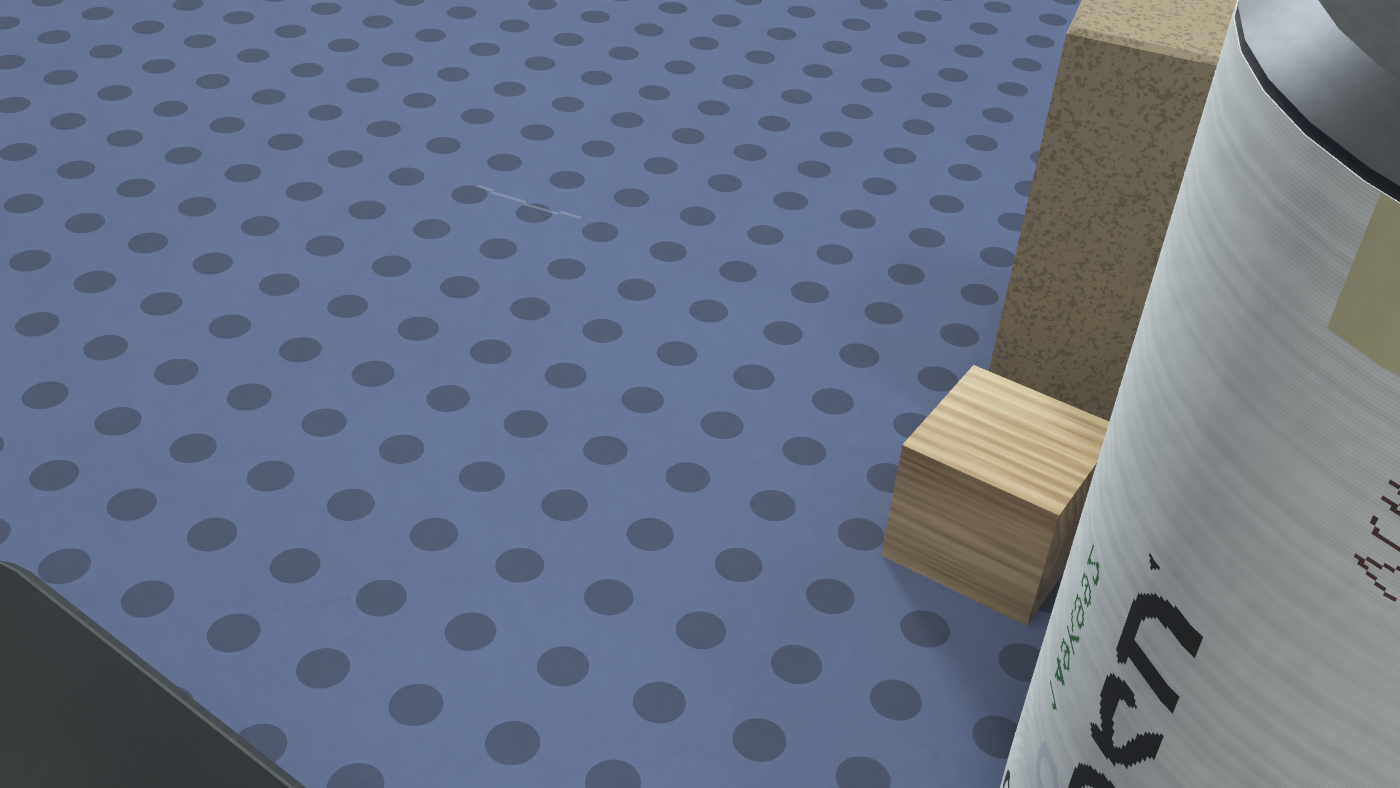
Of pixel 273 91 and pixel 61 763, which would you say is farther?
pixel 273 91

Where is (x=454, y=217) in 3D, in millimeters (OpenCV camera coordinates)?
(-46, -33, 284)

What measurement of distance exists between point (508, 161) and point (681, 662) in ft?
0.441

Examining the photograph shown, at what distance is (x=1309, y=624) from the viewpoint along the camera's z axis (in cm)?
11.6

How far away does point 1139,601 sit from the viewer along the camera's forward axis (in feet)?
0.442

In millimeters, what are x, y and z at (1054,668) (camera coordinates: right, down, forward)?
(37, 29, 157)

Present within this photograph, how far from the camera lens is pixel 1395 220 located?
9.9 cm

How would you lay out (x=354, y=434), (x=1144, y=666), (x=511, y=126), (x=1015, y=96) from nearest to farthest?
(x=1144, y=666) < (x=354, y=434) < (x=511, y=126) < (x=1015, y=96)

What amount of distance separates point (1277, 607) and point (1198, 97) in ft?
0.319

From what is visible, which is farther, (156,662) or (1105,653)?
(156,662)

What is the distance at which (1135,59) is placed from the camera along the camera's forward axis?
0.643 ft

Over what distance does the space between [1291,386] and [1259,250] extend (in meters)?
0.010

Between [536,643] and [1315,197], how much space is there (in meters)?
0.126

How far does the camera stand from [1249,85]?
0.113 m

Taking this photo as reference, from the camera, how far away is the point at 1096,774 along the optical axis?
147 mm

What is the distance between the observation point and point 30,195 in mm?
281

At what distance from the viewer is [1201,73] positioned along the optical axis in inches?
7.63
